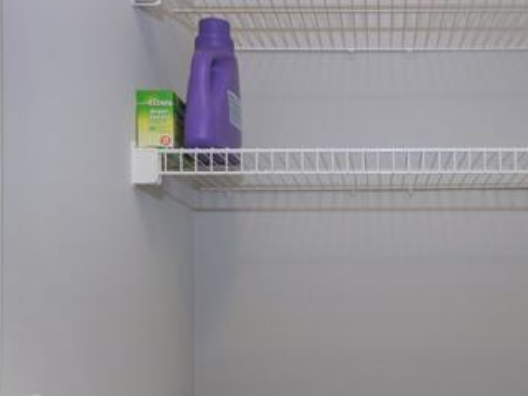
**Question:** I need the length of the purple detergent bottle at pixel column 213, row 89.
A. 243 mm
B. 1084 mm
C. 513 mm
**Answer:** A

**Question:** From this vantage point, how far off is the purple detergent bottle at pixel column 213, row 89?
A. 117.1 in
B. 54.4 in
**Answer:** B

